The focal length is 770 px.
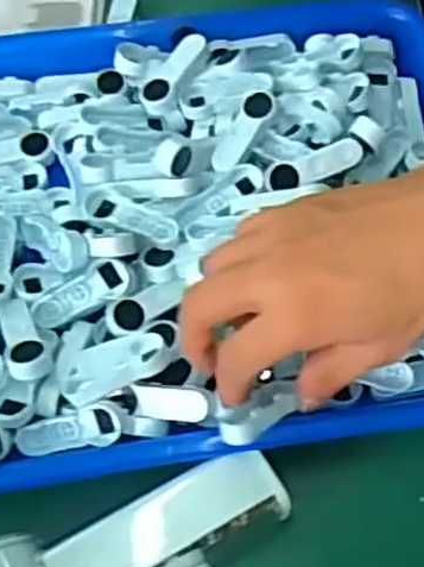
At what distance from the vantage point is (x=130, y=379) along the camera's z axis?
34.7cm

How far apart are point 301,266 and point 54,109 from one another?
19.8 cm

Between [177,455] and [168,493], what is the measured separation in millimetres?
17

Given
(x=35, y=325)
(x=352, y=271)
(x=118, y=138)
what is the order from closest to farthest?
(x=352, y=271) < (x=35, y=325) < (x=118, y=138)

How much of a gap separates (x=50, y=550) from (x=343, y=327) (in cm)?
15.0

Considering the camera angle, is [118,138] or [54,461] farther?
[118,138]

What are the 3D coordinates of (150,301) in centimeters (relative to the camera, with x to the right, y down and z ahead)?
(-3.0, 0.9, 37.8)

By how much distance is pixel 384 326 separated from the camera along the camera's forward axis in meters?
0.296

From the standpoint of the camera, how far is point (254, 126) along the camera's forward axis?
1.314 feet

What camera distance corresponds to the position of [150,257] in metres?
0.382

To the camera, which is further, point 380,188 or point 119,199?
point 119,199

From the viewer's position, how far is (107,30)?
1.422 feet

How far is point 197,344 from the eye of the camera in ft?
1.088

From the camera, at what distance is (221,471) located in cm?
32.8

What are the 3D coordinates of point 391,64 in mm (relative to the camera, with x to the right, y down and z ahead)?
(103, -125, 444)

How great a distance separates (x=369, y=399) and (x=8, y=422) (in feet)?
0.539

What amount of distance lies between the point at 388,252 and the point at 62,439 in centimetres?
17.1

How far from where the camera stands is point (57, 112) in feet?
1.408

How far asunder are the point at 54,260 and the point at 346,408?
0.160 meters

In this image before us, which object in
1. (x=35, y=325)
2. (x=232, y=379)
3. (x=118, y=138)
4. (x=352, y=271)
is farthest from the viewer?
(x=118, y=138)

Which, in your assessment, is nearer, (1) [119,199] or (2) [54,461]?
(2) [54,461]

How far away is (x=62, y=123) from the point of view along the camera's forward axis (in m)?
0.423

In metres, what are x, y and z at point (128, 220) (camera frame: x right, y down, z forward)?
(-0.040, -0.031, 0.385)
